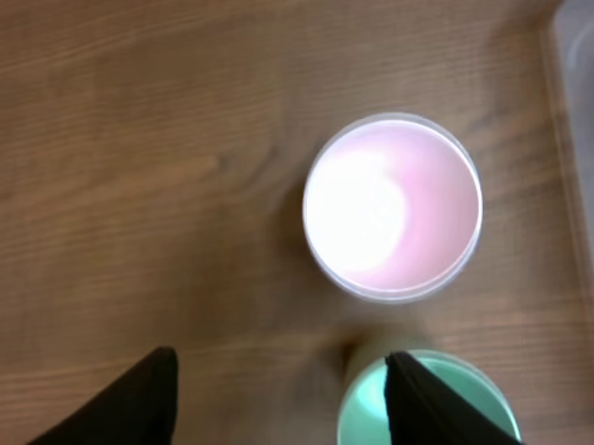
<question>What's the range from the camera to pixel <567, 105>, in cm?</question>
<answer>25.2 cm, roughly.</answer>
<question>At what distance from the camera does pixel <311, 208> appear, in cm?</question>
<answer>I'd estimate 17.9 cm.</answer>
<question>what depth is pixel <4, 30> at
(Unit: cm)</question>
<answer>About 27.6 cm.</answer>
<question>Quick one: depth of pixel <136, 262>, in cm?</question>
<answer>Pixel <136, 262> sits about 26.6 cm away.</answer>
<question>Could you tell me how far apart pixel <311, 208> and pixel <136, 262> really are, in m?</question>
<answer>That's roughly 0.148 m.</answer>
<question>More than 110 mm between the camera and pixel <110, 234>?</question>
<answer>Yes</answer>
